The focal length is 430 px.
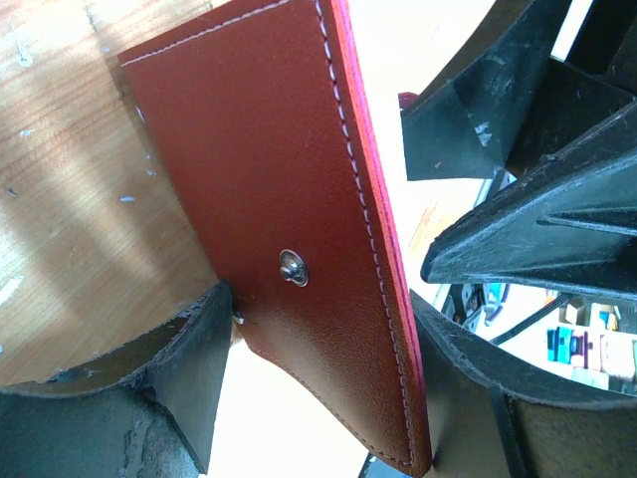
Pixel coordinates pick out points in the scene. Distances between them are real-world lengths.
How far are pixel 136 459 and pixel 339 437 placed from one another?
0.18 m

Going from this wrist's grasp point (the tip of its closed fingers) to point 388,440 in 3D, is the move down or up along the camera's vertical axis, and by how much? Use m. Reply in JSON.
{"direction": "down", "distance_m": 0.032}

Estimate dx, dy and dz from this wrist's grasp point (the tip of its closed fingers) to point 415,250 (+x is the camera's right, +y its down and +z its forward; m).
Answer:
(0.069, -0.011, 0.148)

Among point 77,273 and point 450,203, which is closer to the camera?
point 77,273

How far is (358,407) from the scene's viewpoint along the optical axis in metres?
0.11

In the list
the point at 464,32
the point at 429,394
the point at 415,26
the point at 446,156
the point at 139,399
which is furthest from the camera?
the point at 464,32

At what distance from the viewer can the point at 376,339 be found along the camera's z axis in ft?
0.29

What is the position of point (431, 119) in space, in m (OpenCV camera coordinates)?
(0.043, -0.045, 0.163)

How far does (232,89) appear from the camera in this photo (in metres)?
0.08

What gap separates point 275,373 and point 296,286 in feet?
0.31

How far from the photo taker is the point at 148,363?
0.259 ft

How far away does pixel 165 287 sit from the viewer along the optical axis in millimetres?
134

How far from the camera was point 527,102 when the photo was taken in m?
0.18

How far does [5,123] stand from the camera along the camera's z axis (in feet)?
0.32

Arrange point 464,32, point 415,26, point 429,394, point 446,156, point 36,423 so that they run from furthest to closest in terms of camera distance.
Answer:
point 464,32, point 415,26, point 446,156, point 429,394, point 36,423

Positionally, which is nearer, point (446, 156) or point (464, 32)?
point (446, 156)

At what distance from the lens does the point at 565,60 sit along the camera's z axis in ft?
0.55

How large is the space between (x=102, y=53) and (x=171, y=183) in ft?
0.13

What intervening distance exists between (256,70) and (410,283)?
24.3 centimetres

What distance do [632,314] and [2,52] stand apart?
4967mm

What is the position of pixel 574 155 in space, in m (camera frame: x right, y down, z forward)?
(0.068, -0.022, 0.113)

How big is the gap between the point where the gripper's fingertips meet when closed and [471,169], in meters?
0.09

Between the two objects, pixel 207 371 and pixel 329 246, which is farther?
pixel 207 371

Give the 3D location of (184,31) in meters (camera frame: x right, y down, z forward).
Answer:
(-0.025, -0.039, 0.081)

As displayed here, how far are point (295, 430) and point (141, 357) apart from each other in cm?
13.1

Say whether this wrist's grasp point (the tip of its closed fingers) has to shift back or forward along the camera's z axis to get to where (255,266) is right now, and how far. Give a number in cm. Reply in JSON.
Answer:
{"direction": "back", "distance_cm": 3.9}

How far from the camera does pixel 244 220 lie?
101mm
